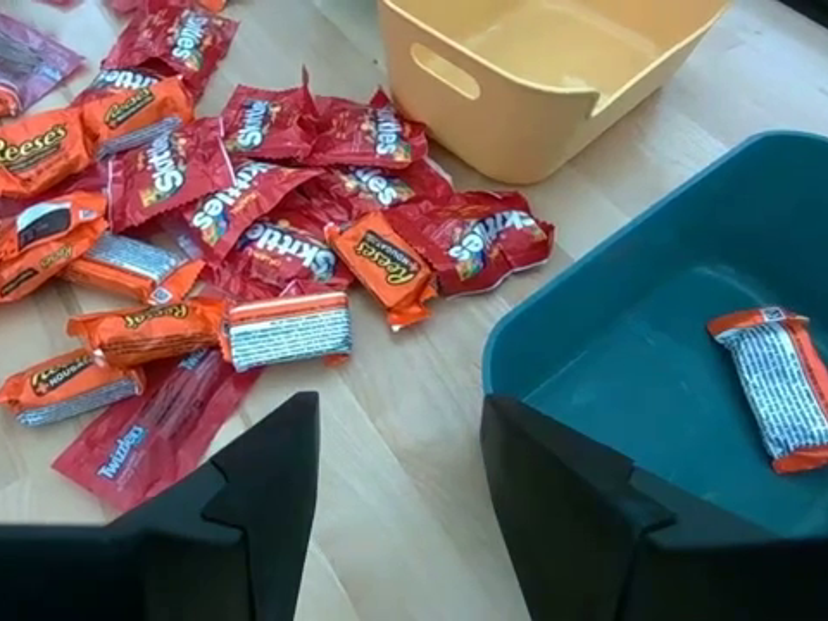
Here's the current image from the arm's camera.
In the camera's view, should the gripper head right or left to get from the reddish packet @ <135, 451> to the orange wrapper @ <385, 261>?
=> right
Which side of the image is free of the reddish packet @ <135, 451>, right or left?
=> right
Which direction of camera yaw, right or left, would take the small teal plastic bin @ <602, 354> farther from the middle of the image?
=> left
